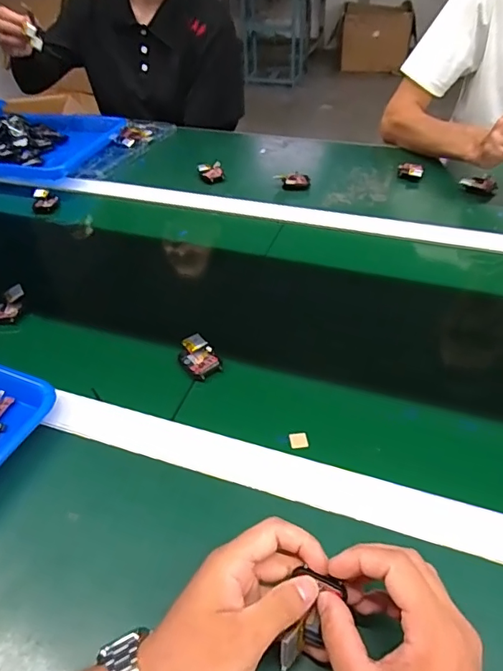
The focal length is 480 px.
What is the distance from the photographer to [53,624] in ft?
1.115

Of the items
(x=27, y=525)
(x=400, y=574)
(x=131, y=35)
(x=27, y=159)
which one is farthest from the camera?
(x=131, y=35)

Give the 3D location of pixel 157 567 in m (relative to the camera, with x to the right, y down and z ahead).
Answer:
(-0.072, 0.177, 0.367)

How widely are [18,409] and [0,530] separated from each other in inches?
4.61

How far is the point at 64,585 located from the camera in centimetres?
35.8

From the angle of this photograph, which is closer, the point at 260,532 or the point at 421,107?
the point at 260,532

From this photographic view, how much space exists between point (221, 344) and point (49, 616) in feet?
3.637

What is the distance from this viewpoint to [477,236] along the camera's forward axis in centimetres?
67.2

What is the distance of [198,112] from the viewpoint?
1077mm

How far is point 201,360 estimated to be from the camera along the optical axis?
511 millimetres

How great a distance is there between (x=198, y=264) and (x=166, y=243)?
0.349 feet

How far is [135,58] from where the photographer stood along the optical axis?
103.8 cm

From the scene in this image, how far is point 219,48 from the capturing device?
1.004 m

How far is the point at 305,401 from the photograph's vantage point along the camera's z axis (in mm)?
500

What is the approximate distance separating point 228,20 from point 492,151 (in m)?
0.613

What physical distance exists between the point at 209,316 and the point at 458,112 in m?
0.803

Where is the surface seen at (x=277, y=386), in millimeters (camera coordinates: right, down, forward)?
(27, 54, 506)

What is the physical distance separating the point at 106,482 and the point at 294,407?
19.6 centimetres

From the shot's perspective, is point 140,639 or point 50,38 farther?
point 50,38

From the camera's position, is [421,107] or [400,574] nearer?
[400,574]

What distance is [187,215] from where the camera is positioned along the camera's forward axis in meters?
1.267

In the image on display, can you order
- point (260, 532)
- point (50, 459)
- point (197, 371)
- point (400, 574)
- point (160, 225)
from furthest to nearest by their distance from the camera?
point (160, 225), point (197, 371), point (50, 459), point (260, 532), point (400, 574)

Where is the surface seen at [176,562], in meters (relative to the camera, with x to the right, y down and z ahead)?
(-0.058, 0.174, 0.370)
